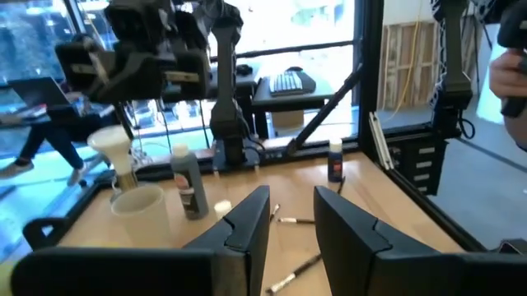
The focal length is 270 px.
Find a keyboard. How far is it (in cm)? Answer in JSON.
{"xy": [290, 83], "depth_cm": 122.0}
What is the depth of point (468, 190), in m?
1.844
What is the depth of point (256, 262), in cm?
7.2
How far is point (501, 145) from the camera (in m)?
2.363
